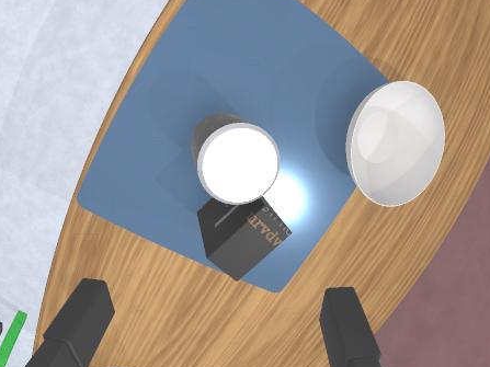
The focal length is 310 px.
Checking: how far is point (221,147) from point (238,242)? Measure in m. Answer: 0.091
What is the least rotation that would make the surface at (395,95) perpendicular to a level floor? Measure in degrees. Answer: 47
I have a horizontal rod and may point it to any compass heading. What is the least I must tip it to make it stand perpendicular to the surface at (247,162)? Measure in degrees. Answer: 90
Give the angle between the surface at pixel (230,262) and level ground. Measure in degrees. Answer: 0
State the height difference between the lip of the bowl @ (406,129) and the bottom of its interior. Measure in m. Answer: 0.055
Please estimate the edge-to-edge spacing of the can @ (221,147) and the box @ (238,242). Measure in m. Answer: 0.006
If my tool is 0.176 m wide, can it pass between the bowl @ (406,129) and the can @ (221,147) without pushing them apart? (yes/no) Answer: No.
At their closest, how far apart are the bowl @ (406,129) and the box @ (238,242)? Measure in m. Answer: 0.104
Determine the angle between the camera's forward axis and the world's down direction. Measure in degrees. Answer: 22
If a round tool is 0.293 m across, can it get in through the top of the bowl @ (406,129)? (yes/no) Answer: No.
